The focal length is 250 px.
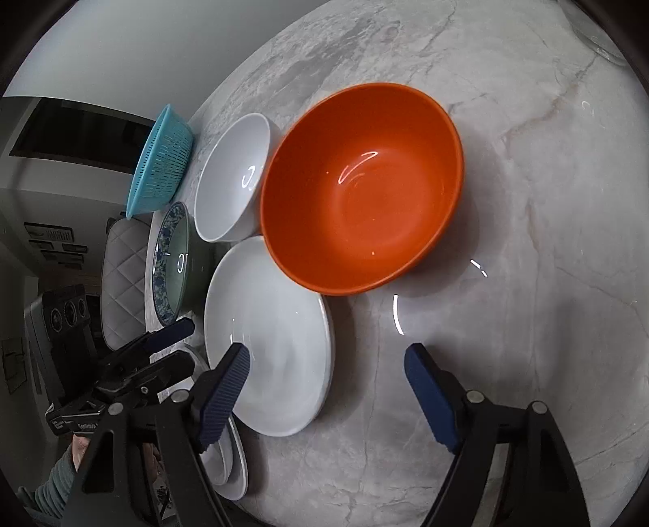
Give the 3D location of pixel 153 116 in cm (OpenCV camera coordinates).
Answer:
(-81.3, -77.2, 76.0)

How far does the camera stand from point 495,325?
0.335 feet

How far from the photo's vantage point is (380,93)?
100 mm

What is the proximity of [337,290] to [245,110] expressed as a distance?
32.0cm

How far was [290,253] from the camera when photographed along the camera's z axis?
0.128m

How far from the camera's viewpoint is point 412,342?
12.9 centimetres

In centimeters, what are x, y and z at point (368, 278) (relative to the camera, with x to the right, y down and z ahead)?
(1.8, -0.1, 10.3)

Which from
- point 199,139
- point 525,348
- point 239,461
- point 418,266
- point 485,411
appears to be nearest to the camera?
point 485,411

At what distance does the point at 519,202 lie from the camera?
0.095 m

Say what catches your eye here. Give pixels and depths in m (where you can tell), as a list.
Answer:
- clear glass (601, 37)
- orange bowl (361, 190): 0.143 m

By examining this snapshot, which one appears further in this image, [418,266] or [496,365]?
[418,266]

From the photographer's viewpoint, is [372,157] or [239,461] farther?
[239,461]

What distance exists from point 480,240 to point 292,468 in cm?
23.2

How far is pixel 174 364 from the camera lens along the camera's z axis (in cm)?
13.3

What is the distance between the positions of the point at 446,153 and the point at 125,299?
94.5 centimetres

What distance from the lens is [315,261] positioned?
0.425 feet

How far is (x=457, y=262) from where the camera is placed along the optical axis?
0.384ft

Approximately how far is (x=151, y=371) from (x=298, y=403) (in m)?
0.111
